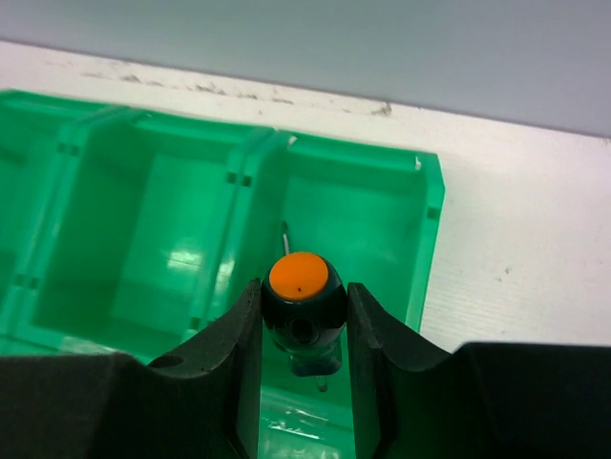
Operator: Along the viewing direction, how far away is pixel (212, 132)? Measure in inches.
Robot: Approximately 10.8 in.
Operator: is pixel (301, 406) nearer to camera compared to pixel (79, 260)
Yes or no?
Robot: Yes.
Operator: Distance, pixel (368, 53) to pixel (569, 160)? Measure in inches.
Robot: Approximately 6.9 in.
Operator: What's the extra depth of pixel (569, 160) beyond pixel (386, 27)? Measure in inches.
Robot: Approximately 1.9 in.
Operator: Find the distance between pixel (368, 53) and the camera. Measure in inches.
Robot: Approximately 10.3 in.
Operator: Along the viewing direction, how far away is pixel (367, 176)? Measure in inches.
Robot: Approximately 10.6 in.
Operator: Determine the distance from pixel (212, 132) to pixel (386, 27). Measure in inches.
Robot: Approximately 5.4 in.
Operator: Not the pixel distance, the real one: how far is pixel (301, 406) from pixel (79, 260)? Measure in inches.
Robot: Approximately 7.0 in.
